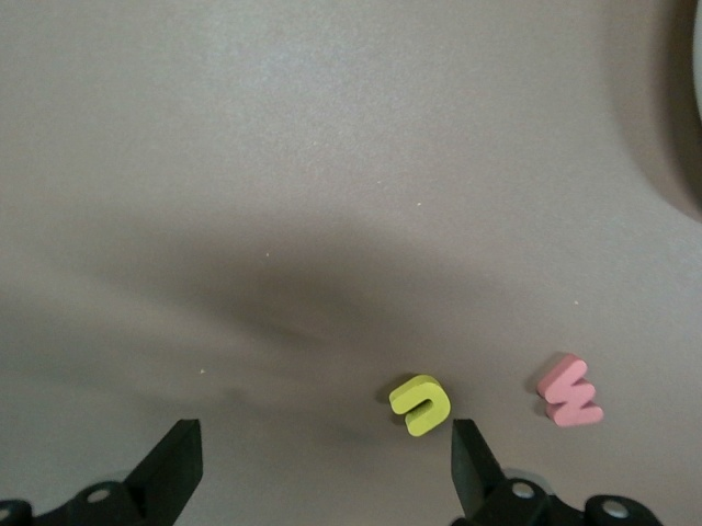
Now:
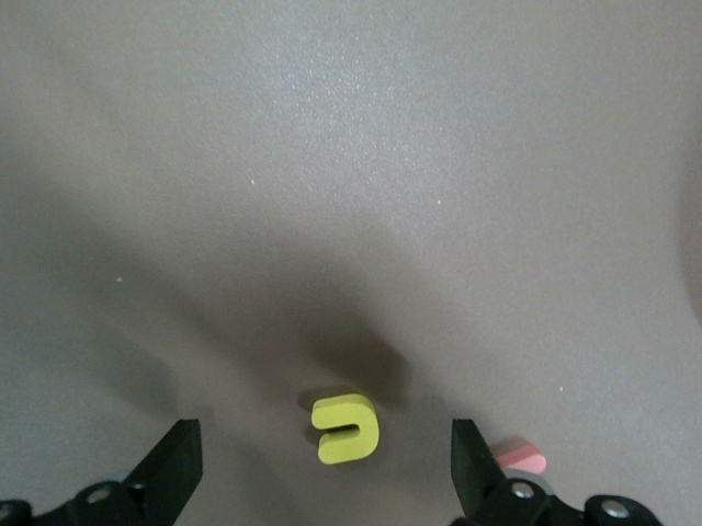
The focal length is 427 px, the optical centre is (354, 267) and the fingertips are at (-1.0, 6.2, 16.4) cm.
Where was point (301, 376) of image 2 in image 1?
[370, 380]
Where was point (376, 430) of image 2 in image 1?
[445, 397]
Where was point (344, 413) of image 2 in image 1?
[416, 394]
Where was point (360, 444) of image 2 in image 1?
[437, 412]
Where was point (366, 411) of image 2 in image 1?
[432, 386]
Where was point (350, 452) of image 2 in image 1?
[432, 420]
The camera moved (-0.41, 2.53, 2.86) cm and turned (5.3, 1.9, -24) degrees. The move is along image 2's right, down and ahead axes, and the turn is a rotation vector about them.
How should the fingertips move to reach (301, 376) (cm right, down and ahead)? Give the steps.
Same point in image 1: (370, 380)
Lens distortion: small
Corrected for the turn = (370, 380) rotated by (-5.3, -1.9, 24) degrees = (299, 416)
Shift in y = 416 - 376 = 40 px
Pixels from centre = 416 - 267 = 149 px
Depth = (focal length · move down - pixels from centre · move ahead) / shift = (427 · 2.53 - 149 · 2.86) / 40 = (1080.31 - 426.14) / 40 = 654.17 / 40 = 16.4 cm
Right of the camera = (x - centre x) · depth / focal length = (301 - 354) · 16.4 / 427 = -2.0 cm
Down from the camera = (y - centre y) · depth / focal length = (376 - 267) · 16.4 / 427 = 4.2 cm
Offset = (right, down, depth) - fingertips = (-2.0, 4.2, 16.4) - (-1.0, 6.2, 16.4) = (-1.0, -2.0, 0.0) cm
Between the fingers? no
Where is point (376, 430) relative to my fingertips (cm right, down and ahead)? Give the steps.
Same point in image 1: (445, 397)
Lens distortion: small
Corrected for the turn = (445, 397) rotated by (-5.3, -1.9, 24) degrees = (363, 464)
Shift in y = 464 - 430 = 34 px
Pixels from centre = 464 - 267 = 197 px
Depth = (focal length · move down - pixels from centre · move ahead) / shift = (427 · 2.53 - 197 · 2.86) / 34 = (1080.31 - 563.42) / 34 = 516.89 / 34 = 15.2 cm
Right of the camera = (x - centre x) · depth / focal length = (376 - 354) · 15.2 / 427 = 0.8 cm
Down from the camera = (y - centre y) · depth / focal length = (430 - 267) · 15.2 / 427 = 5.8 cm
Offset = (right, down, depth) - fingertips = (0.8, 5.8, 15.2) - (-1.0, 6.2, 16.4) = (1.8, -0.4, -1.2) cm
Between the fingers? yes
